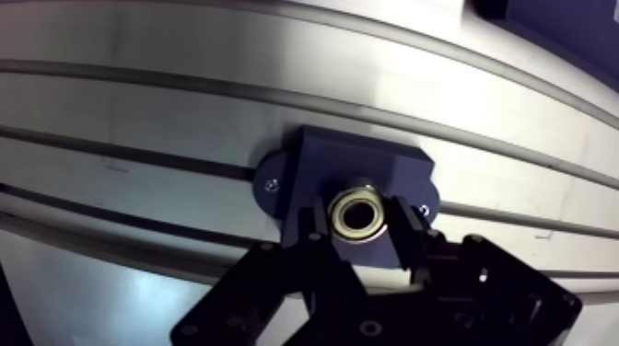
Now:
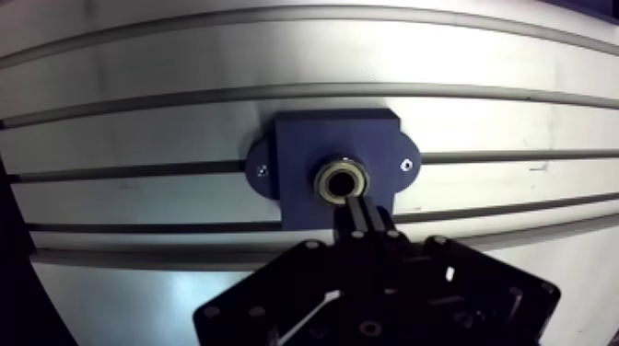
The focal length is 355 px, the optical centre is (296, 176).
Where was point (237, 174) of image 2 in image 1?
[242, 182]
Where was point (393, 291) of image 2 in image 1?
on the gripper
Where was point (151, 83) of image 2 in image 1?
[170, 59]
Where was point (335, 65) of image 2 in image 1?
[377, 89]
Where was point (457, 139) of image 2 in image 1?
[477, 193]
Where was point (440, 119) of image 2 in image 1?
[466, 169]
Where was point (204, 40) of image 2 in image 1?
[242, 26]
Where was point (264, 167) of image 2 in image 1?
[275, 182]
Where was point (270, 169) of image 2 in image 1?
[281, 185]
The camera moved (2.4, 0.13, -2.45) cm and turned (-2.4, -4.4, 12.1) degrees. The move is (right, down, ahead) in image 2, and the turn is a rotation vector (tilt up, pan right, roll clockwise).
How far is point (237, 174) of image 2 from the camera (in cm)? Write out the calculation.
Same point in image 1: (242, 182)
Lens distortion: small
With the camera's turn undone = (242, 182) rotated by (2.4, 4.4, -12.1) degrees = (270, 175)
Parallax in x = 270 - 237 = 33 px
Pixels from centre = 270 - 296 = -26 px
Depth = (focal length · move right - pixels from centre · move ahead) / parallax = (355 · 2.4 - (-26) · (-2.45)) / 33 = (852 - 63.7) / 33 = 788.3 / 33 = 23.9 cm
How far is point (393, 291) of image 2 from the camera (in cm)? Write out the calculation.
Same point in image 1: it moves with the camera, so can't triangulate
Estimated depth ≈ 10.6 cm
